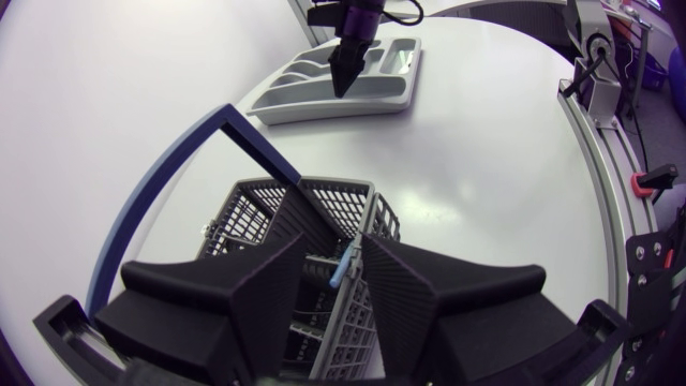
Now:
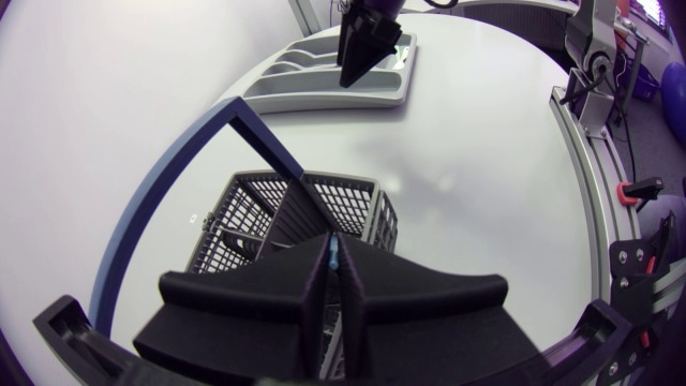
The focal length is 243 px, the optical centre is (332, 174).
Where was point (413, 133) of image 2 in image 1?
[420, 136]
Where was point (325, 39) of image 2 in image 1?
[331, 48]
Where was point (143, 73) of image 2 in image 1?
[153, 88]
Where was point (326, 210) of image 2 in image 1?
[327, 216]
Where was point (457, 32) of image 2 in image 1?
[461, 33]
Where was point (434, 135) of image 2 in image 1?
[441, 137]
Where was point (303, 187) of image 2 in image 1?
[302, 192]
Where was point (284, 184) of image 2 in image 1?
[284, 191]
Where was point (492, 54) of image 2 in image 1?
[497, 52]
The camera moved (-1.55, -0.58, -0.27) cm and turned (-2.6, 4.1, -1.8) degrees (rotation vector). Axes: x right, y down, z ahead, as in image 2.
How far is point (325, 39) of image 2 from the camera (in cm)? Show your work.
In image 1: (331, 48)
Lens distortion: too large to triangulate
Depth ≈ 58.5 cm
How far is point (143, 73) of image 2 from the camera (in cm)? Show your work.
In image 1: (153, 88)
Lens distortion: too large to triangulate
Depth ≈ 47.2 cm
